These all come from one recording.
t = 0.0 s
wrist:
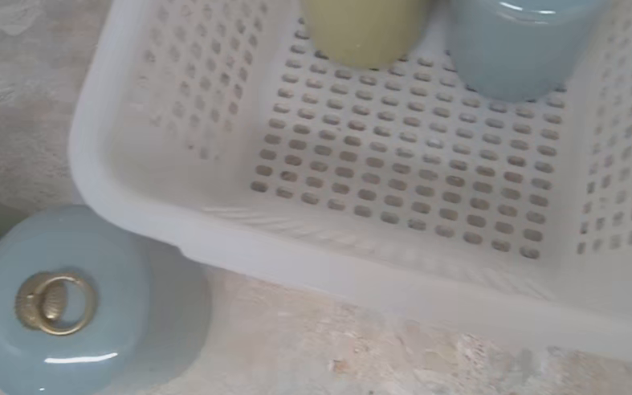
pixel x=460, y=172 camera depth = 31.3 cm
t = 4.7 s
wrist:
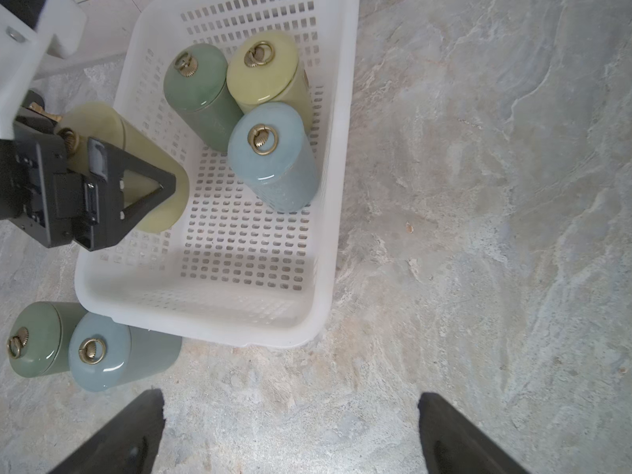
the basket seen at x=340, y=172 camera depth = 22.2 cm
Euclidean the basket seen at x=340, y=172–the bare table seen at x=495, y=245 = 18.2 cm
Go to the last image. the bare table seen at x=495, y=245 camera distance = 28.7 cm
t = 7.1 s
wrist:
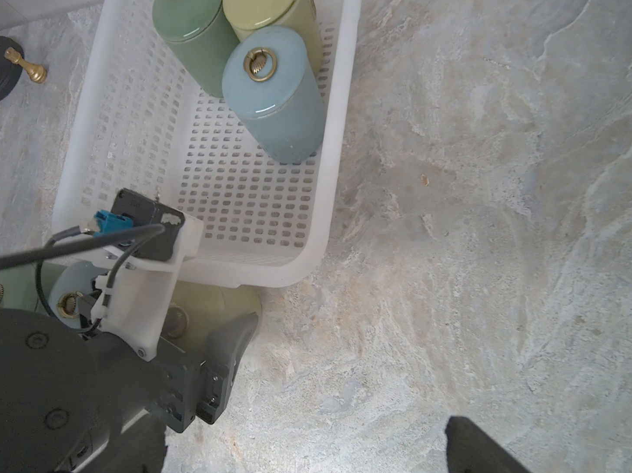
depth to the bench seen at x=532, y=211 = 27.0 cm
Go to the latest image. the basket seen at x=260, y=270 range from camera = 20.8 cm
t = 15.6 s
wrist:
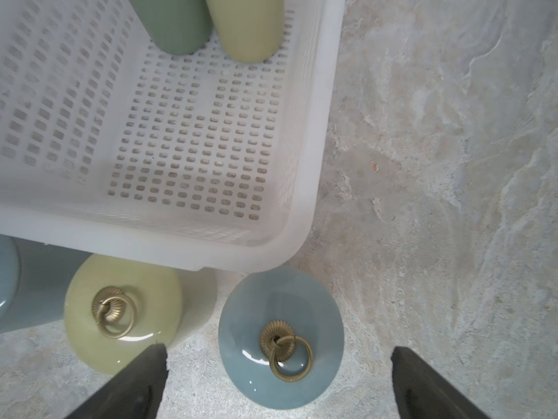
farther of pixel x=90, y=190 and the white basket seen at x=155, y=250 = pixel x=90, y=190
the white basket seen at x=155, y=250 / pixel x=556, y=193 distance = 37.2 cm
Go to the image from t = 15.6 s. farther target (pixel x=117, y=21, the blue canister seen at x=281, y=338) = pixel x=117, y=21
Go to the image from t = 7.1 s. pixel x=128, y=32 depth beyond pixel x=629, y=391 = 10.1 cm
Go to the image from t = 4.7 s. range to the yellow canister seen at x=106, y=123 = 18.5 cm
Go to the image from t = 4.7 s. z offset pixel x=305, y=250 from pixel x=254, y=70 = 5.0 cm
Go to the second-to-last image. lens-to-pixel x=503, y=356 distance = 24.9 cm
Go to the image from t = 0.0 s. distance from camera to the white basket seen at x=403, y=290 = 20.3 cm
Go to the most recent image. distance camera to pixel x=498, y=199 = 24.2 cm
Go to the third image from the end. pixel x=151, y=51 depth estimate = 32.7 cm
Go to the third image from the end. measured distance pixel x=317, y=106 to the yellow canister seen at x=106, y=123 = 24.8 cm
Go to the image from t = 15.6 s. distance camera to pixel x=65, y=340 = 23.2 cm
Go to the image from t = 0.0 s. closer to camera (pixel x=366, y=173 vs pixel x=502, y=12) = pixel x=502, y=12
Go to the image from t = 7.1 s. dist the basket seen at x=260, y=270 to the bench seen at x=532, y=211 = 24.3 cm
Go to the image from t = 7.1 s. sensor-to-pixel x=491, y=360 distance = 25.0 cm
